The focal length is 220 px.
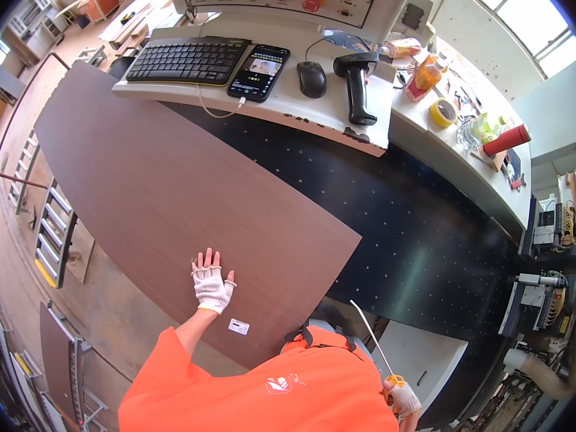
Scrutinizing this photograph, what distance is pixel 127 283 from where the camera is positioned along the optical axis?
133.4cm

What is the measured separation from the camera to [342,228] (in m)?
0.675

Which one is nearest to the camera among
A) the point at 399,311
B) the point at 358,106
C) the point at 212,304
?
the point at 358,106

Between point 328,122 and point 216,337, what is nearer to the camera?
point 328,122

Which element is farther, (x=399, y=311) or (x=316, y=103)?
(x=399, y=311)

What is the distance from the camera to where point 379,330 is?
1448 millimetres

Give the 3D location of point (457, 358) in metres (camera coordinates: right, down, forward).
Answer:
(0.859, 0.718, 0.687)

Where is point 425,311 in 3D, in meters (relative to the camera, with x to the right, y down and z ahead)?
(0.536, 0.371, 0.682)

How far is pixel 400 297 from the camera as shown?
0.683m

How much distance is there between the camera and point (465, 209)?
2.451 feet

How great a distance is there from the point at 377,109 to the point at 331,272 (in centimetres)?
47.8

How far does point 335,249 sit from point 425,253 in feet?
1.206

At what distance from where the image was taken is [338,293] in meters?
0.677

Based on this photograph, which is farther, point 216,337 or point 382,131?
point 216,337

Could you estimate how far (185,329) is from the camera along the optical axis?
0.461 m

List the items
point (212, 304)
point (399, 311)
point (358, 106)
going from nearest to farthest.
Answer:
point (358, 106) < point (212, 304) < point (399, 311)

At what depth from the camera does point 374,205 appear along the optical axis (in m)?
0.708

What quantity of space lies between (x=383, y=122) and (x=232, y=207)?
1.582 ft

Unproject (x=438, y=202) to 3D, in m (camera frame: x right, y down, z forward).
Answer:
(0.591, -0.053, 0.729)

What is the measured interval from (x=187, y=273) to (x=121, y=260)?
25.4 centimetres

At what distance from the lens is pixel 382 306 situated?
67.9 centimetres

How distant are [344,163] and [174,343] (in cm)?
69.4

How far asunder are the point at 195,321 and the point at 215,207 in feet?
1.123
